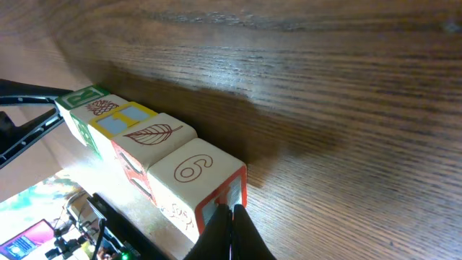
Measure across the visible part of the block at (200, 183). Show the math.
Real size ≈ 4.0 cm
Endpoints: (161, 212), (236, 158)
Size in pixels = √((236 − 161)² + (212 − 158)²) = 92 px
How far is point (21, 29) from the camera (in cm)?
24.6
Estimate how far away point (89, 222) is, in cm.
182.0
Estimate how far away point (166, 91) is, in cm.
12.2
